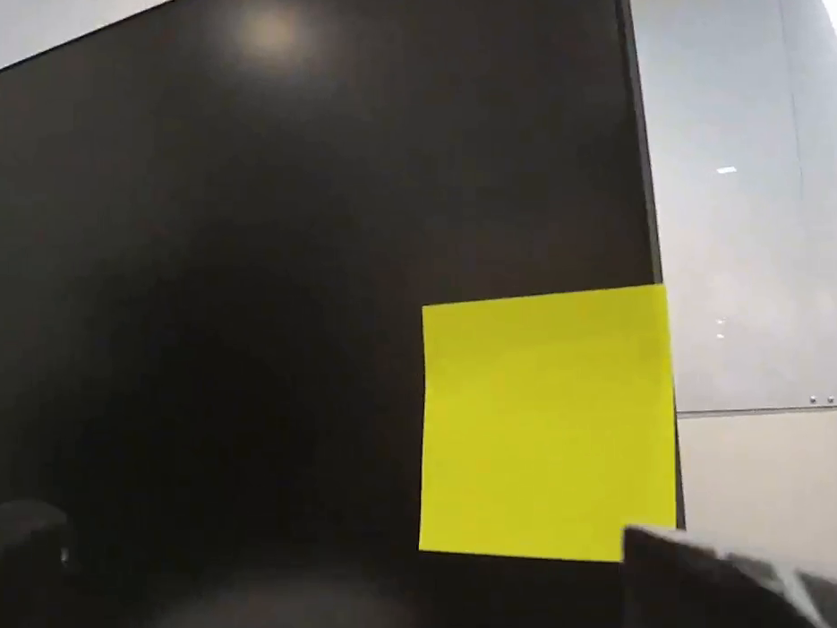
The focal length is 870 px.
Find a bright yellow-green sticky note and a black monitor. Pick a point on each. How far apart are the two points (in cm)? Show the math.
Bright yellow-green sticky note: pixel (550, 392), depth ≈ 25.1 cm
Black monitor: pixel (120, 281), depth ≈ 35.0 cm
Offset in the image plane ≈ 15.3 cm
Depth offset = 35.0 - 25.1 = 9.9 cm
Straight-line distance = √(offset in the image plane² + depth offset²) = √(15.3² + 9.9²) = 18.2 cm
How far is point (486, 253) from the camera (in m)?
0.27
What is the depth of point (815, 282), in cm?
230.7
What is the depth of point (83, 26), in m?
2.37
